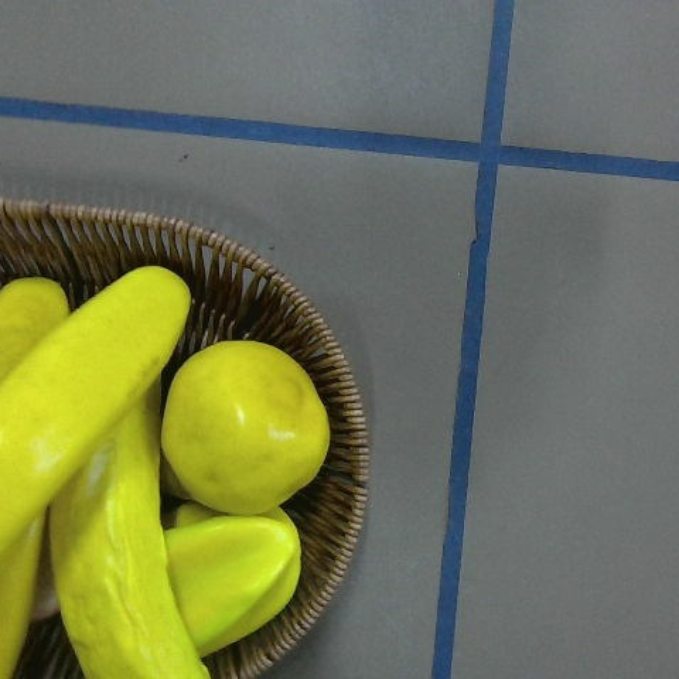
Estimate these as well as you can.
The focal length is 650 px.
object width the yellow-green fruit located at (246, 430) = 6.8 cm
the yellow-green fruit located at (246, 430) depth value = 26.4 cm
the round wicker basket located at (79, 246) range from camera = 31.2 cm
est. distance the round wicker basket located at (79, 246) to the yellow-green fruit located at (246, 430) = 13.1 cm
